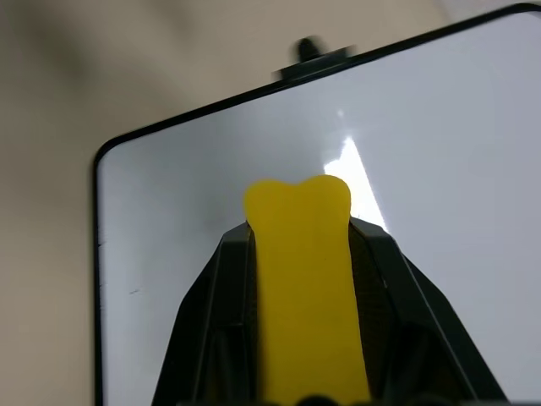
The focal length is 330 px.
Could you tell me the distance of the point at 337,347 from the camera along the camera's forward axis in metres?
0.077

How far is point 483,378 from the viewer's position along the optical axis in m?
0.055

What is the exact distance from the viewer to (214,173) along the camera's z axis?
0.124 meters

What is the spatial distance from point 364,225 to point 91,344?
0.102 meters

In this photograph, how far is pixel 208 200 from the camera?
4.75 inches

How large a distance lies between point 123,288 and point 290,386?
71 millimetres

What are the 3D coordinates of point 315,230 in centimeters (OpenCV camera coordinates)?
(1.3, 0.8, 9.0)

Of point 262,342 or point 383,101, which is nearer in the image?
point 262,342

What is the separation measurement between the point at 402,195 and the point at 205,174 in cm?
7.0

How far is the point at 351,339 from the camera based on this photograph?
3.09 inches

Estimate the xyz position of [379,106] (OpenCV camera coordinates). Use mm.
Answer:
(41, -35, 120)

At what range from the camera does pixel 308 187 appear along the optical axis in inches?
3.70

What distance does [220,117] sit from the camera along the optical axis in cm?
13.1

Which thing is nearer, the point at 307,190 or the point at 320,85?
the point at 307,190

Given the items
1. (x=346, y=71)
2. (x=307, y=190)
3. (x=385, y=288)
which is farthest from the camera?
(x=346, y=71)

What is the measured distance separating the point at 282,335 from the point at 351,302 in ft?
0.062

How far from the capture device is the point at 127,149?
0.134 m

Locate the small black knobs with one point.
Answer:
(308,49)
